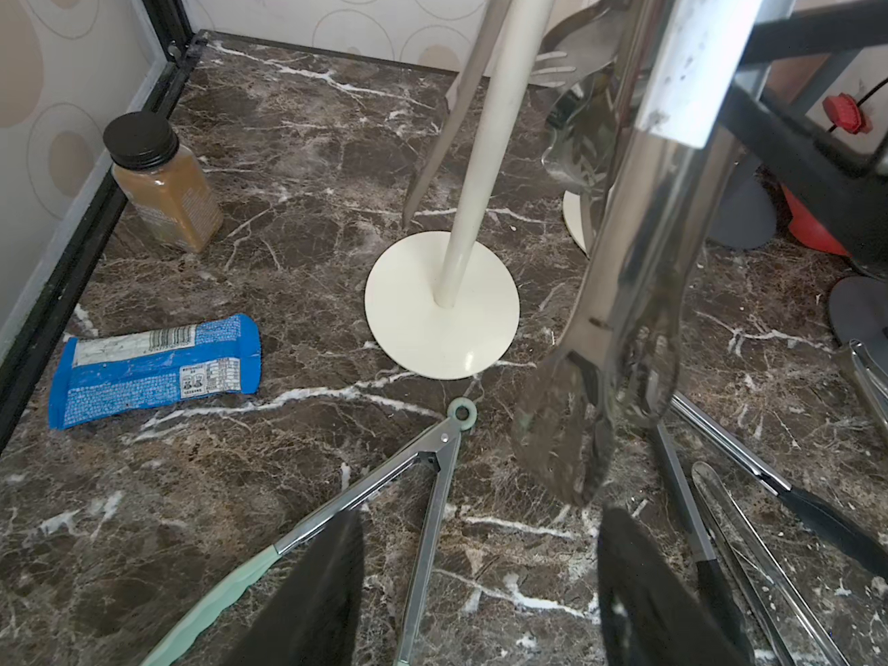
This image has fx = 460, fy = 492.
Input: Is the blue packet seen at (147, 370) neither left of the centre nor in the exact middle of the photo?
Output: No.
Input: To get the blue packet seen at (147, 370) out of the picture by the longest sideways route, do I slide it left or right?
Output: Right.
